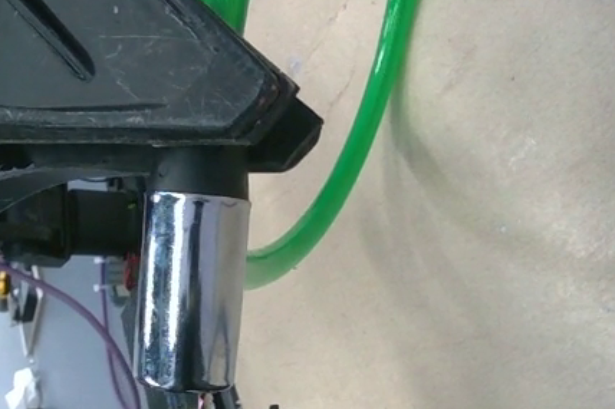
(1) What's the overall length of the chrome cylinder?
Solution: ~3.8 cm
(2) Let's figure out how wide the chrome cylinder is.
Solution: ~2.0 cm
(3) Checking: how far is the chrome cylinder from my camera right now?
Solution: ~11.9 cm
